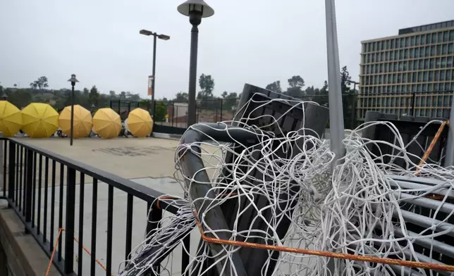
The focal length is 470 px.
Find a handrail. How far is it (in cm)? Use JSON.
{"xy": [100, 175], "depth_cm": 476.4}
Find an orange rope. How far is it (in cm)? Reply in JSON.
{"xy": [431, 147], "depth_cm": 395.2}
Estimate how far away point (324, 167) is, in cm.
359.9
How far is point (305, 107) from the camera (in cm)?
393.8
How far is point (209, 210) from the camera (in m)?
3.652
